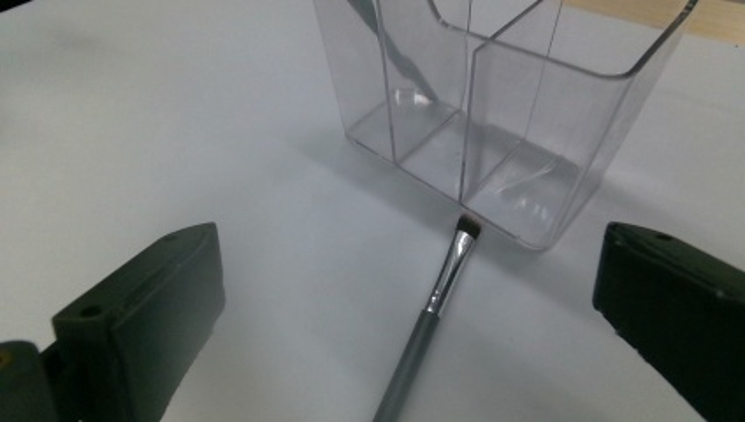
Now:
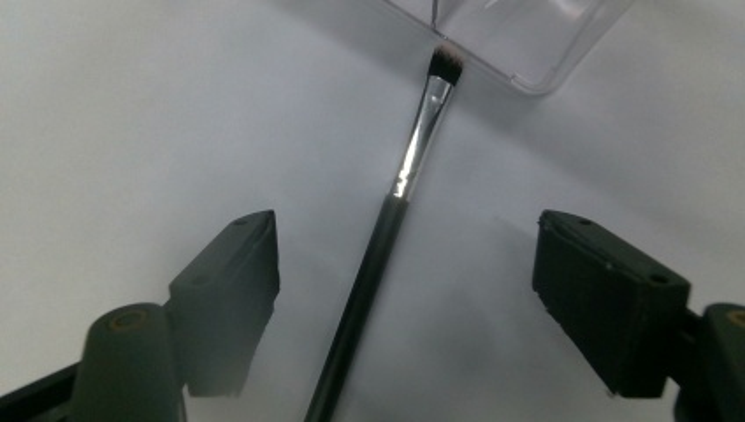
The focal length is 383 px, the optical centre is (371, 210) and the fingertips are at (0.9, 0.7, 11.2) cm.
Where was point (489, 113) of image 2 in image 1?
[502, 260]
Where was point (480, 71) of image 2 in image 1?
[494, 232]
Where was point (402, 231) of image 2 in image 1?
[432, 343]
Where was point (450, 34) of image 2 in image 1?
[472, 207]
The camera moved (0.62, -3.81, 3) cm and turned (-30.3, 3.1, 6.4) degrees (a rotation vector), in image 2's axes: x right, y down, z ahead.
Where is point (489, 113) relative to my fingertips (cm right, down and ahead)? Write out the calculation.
In image 1: (502, 260)
Lens distortion: small
Corrected for the turn = (502, 260) rotated by (30.3, -3.1, -6.4) degrees = (482, 34)
Shift in y = 34 − 113 = -79 px
Pixels from centre = 34 − 210 = -176 px
Depth = (focal length × move down − pixels from centre × move ahead) / shift = (383 × (-3.81) − (-176) × 3) / (-79) = (-1459.23 − (-528)) / (-79) = -931.23 / (-79) = 11.8 cm
Right of the camera = (x − centre x) × depth / focal length = (489 − 371) × 11.8 / 383 = 3.6 cm
Down from the camera = (y − centre y) × depth / focal length = (113 − 210) × 11.8 / 383 = -3.0 cm
Offset = (right, down, depth) − fingertips = (3.6, -3.0, 11.8) − (0.9, 0.7, 11.2) = (2.7, -3.7, 0.6) cm
Would closing now pinch that exact spot? no
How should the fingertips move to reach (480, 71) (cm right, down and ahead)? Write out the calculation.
In image 1: (494, 232)
Lens distortion: small
Corrected for the turn = (494, 232) rotated by (30.3, -3.1, -6.4) degrees = (475, 1)
Shift in y = 1 − 71 = -70 px
Pixels from centre = 1 − 210 = -209 px
Depth = (focal length × move down − pixels from centre × move ahead) / shift = (383 × (-3.81) − (-209) × 3) / (-70) = (-1459.23 − (-627)) / (-70) = -832.23 / (-70) = 11.9 cm
Right of the camera = (x − centre x) × depth / focal length = (480 − 371) × 11.9 / 383 = 3.4 cm
Down from the camera = (y − centre y) × depth / focal length = (71 − 210) × 11.9 / 383 = -4.3 cm
Offset = (right, down, depth) − fingertips = (3.4, -4.3, 11.9) − (0.9, 0.7, 11.2) = (2.5, -5.0, 0.7) cm
Would closing now pinch that exact spot? no
